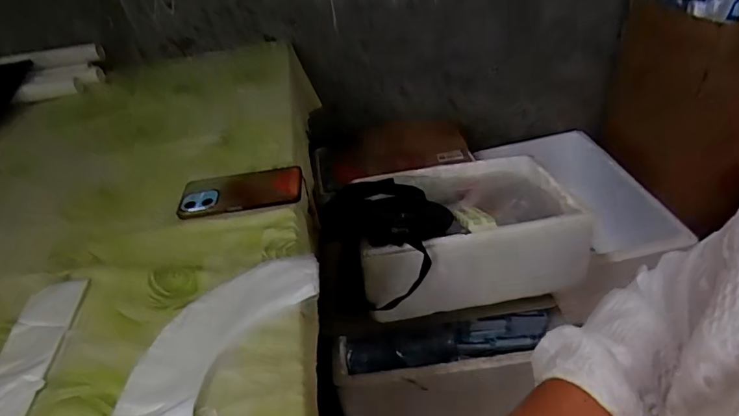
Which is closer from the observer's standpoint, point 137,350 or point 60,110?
point 137,350

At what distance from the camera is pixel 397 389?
2.708ft

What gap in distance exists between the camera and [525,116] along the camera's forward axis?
4.991ft

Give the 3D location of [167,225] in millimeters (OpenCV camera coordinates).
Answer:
(-253, 22, 579)

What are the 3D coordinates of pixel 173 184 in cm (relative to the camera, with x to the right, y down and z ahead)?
(-27.2, -3.2, 63.8)

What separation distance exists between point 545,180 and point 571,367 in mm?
669

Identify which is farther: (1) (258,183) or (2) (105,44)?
(2) (105,44)

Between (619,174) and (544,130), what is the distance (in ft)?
1.385

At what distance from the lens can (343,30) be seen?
3.377 feet

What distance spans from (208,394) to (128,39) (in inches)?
34.17

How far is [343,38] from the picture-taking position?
41.69 inches

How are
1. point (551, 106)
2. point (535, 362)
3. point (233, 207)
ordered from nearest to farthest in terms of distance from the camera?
point (535, 362), point (233, 207), point (551, 106)

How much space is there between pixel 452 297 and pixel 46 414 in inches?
23.77

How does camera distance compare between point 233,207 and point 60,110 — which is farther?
point 60,110

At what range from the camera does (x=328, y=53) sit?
1105mm

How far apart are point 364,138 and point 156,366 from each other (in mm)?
890

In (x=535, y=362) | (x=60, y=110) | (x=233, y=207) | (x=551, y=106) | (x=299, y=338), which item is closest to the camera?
(x=535, y=362)

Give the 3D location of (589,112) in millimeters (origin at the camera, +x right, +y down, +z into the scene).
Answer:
(794, -343, 1660)

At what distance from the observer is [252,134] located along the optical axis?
0.754 meters

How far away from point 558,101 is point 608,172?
42.4cm

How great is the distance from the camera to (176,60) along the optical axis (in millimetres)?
1023

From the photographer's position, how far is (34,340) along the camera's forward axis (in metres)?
0.458

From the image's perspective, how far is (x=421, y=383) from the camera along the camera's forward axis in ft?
2.685
